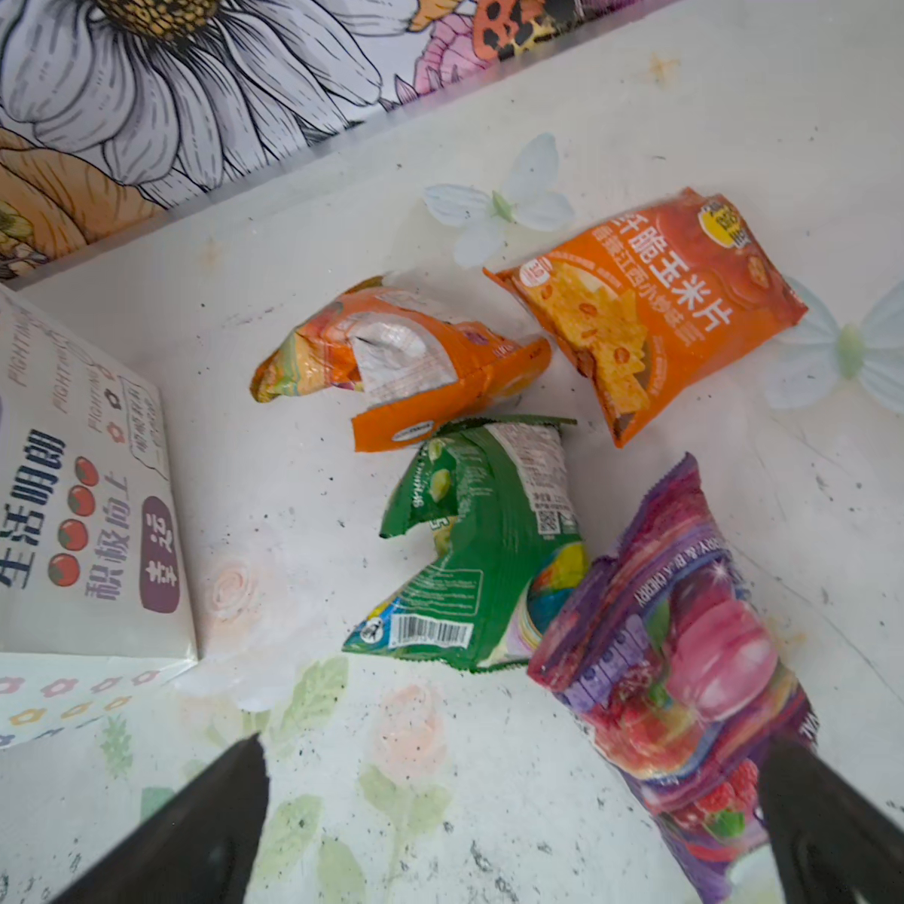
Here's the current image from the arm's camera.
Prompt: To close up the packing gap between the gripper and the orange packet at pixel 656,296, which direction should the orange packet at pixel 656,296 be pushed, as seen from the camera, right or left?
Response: Left

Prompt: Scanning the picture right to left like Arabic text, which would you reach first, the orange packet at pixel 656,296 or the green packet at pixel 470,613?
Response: The orange packet

